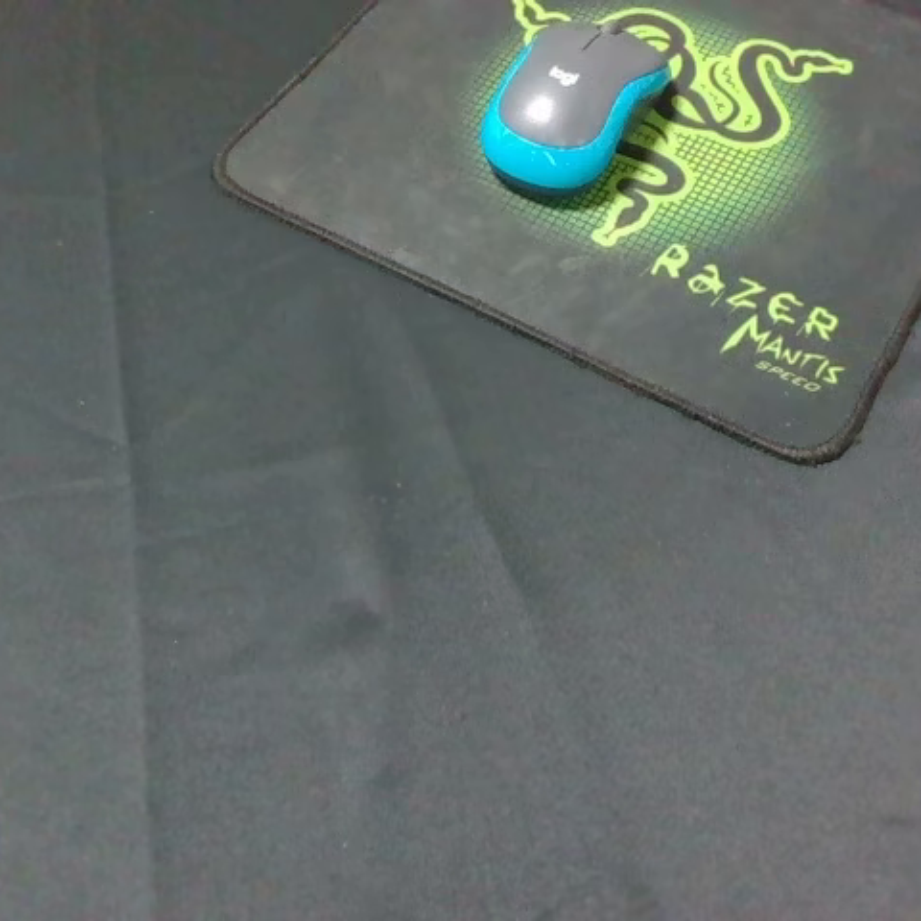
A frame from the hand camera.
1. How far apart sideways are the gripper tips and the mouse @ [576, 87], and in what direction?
Right by 5.9 centimetres.
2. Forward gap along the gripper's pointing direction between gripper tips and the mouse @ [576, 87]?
Approx. 36.3 centimetres.
